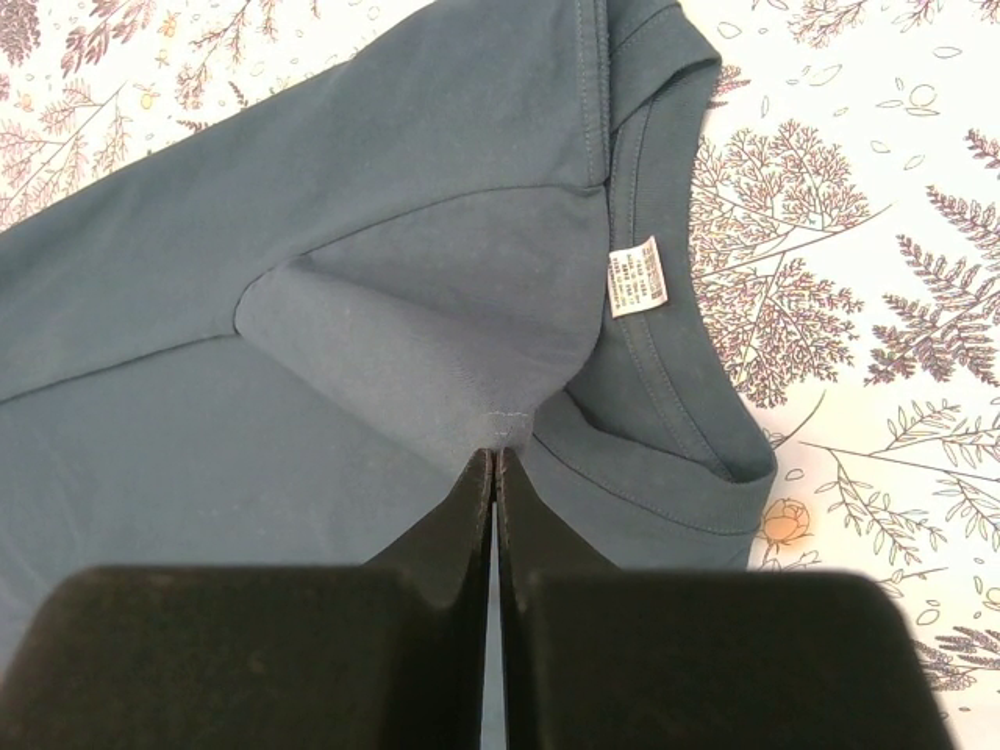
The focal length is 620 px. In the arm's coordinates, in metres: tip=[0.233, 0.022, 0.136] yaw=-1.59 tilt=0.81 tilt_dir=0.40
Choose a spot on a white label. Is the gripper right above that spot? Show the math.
White label: at (636, 288)
Where the gripper would land: (612, 389)
Offset right in the picture ≈ 0.009 m
Offset up in the picture ≈ 0.042 m
Picture right, in the arm's axes = (cos(yaw), sin(yaw)) = (cos(-1.59), sin(-1.59)) = (-0.019, -1.000)
Picture up, in the arm's axes = (-sin(yaw), cos(yaw)) = (1.000, -0.019)
Move = offset right × picture right + offset up × picture up = 0.009 × (-0.019, -1.000) + 0.042 × (1.000, -0.019) = (0.042, -0.010) m
Target = tip + move = (0.233, 0.022) + (0.042, -0.010) = (0.275, 0.012) m
Length of the move = √(0.042² + (-0.010)²) = 0.043 m
Lined up (within 0.02 m)? 0.043 ≥ 0.02, so no
